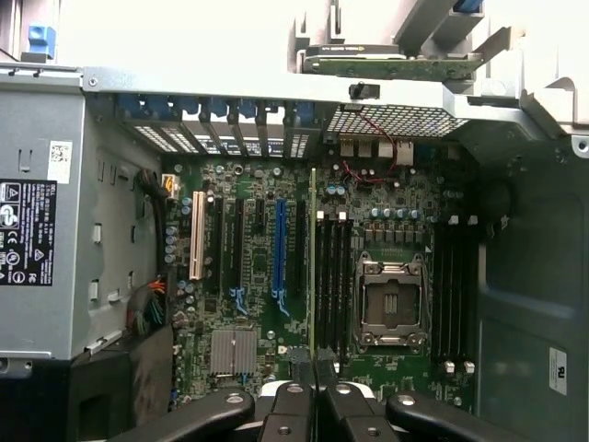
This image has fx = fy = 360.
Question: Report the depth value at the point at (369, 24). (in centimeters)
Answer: Approx. 39.2 cm

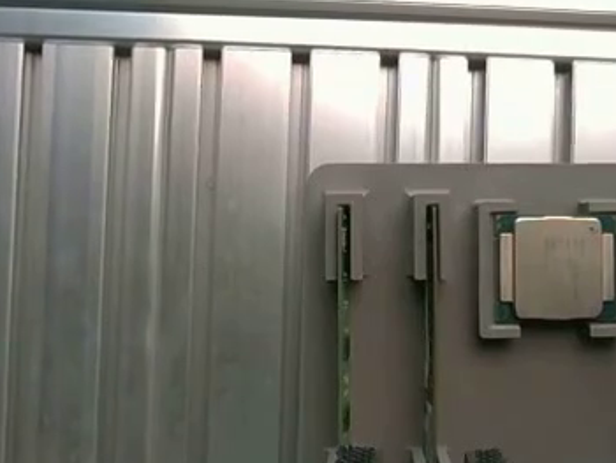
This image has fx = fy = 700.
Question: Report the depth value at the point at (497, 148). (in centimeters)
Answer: Approx. 30.6 cm

